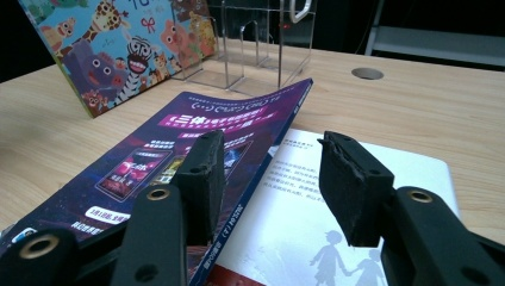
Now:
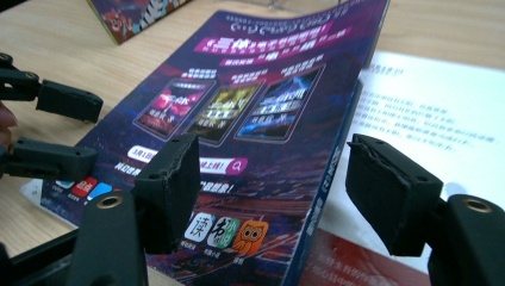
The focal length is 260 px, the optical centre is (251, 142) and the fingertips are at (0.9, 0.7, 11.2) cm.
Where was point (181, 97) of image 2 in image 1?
[141, 164]
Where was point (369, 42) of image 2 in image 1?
[283, 125]
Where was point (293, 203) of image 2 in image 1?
[198, 247]
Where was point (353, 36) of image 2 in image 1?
[275, 119]
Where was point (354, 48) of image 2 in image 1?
[273, 129]
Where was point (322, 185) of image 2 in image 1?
[222, 232]
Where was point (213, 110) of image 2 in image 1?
[166, 175]
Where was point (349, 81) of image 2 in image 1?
[262, 154]
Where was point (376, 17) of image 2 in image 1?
[294, 105]
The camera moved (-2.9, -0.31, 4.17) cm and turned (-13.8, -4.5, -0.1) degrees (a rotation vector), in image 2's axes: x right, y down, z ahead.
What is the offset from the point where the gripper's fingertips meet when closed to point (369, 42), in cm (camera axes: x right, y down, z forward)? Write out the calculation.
Same point in image 1: (283, 125)
Lens distortion: small
Without the rotation = (283, 125) rotated by (13.8, 4.5, 0.1) degrees = (306, 59)
Shift in x = 306 - 369 = -63 px
Pixels from centre = 306 - 251 = 55 px
Depth = (focal length * move right - pixels from centre * move ahead) / shift = (260 * (-2.9) - 55 * 4.17) / (-63) = (-754 - 229.35) / (-63) = -983.35 / (-63) = 15.6 cm
Right of the camera ~ 7.2 cm
Down from the camera ~ -6.1 cm
From the fingertips = (right, down, depth) - fingertips = (7.2, -6.1, 15.6) - (0.9, 0.7, 11.2) = (6.3, -6.8, 4.4) cm
If I closed now, would that point be between the fingertips? no
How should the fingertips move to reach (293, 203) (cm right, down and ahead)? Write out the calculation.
Same point in image 1: (198, 247)
Lens distortion: small
Without the rotation = (198, 247) rotated by (13.8, 4.5, 0.1) degrees = (222, 179)
Shift in x = 222 - 293 = -71 px
Pixels from centre = 222 - 251 = -29 px
Depth = (focal length * move right - pixels from centre * move ahead) / shift = (260 * (-2.9) - (-29) * 4.17) / (-71) = (-754 - (-120.93)) / (-71) = -633.07 / (-71) = 8.9 cm
Right of the camera = (x - centre x) * depth / focal length = (293 - 251) * 8.9 / 260 = 1.4 cm
Down from the camera = (y - centre y) * depth / focal length = (203 - 142) * 8.9 / 260 = 2.1 cm
From the fingertips = (right, down, depth) - fingertips = (1.4, 2.1, 8.9) - (0.9, 0.7, 11.2) = (0.5, 1.4, -2.3) cm
If I closed now, would that point be between the fingertips? maybe
